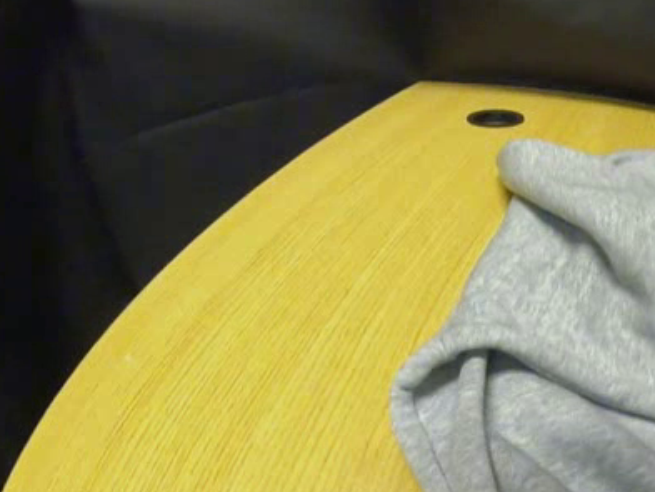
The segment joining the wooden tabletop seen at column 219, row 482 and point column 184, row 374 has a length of 74 millimeters.
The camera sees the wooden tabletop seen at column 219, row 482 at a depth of 200 millimeters.
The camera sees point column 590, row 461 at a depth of 145 millimeters.
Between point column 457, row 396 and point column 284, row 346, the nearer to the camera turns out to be point column 457, row 396.
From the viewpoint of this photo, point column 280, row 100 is 612 millimeters away.
